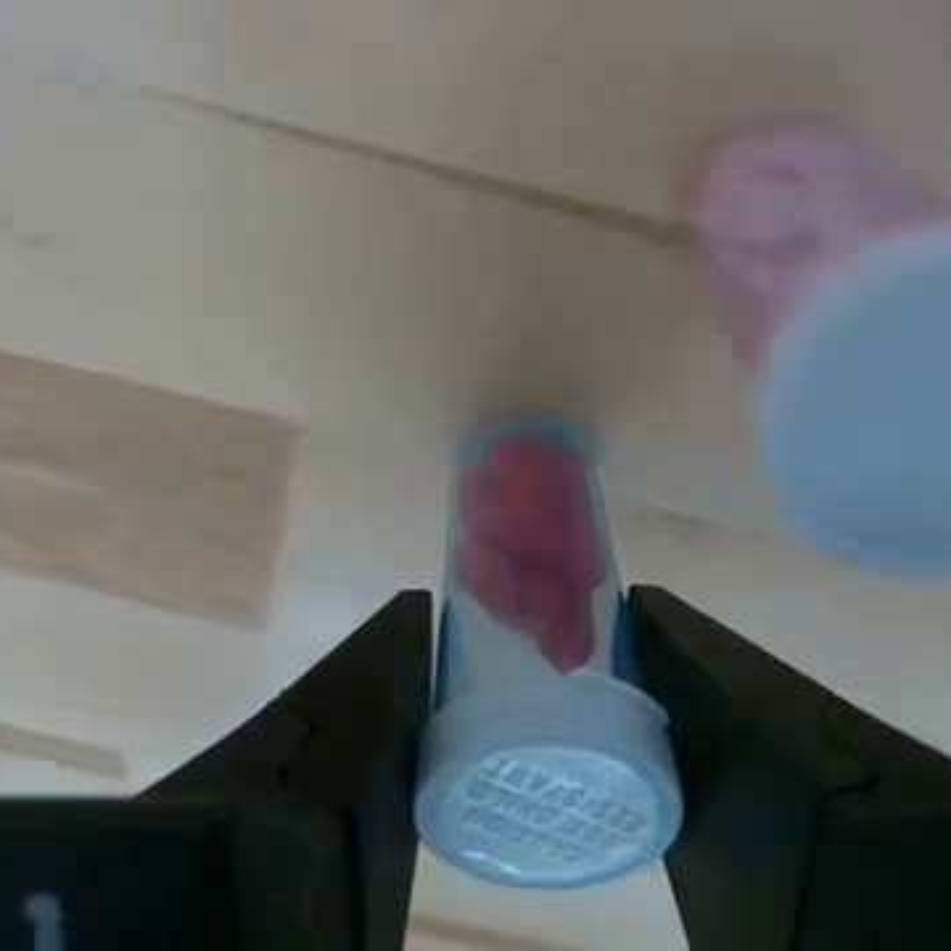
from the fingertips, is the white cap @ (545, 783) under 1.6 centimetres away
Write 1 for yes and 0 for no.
0
